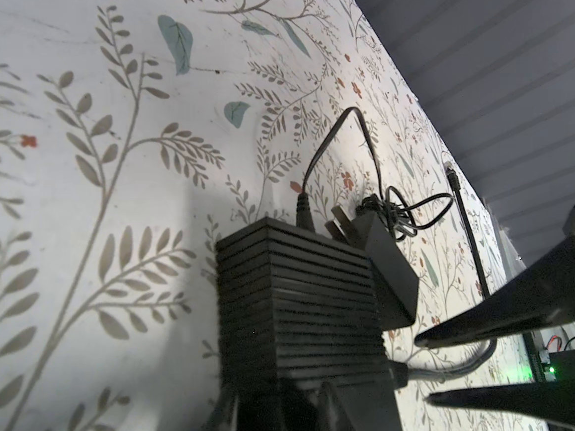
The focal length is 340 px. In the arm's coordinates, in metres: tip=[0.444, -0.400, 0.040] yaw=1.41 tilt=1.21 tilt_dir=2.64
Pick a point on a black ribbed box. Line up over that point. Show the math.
Black ribbed box: pixel (298, 316)
Where the gripper would land: (274, 405)
Offset right in the picture ≈ 0.005 m
Offset up in the picture ≈ 0.024 m
Picture right, in the arm's axes = (cos(yaw), sin(yaw)) = (cos(1.41), sin(1.41)) = (0.160, 0.987)
Picture up, in the arm's axes = (-sin(yaw), cos(yaw)) = (-0.987, 0.160)
Move = offset right × picture right + offset up × picture up = 0.005 × (0.160, 0.987) + 0.024 × (-0.987, 0.160) = (-0.023, 0.009) m
New position = tip + move = (0.444, -0.400) + (-0.023, 0.009) = (0.421, -0.391) m
Length of the move = √((-0.023)² + 0.009²) = 0.025 m
Lined up before the move (within 0.02 m)? 0.025 ≥ 0.02, so no
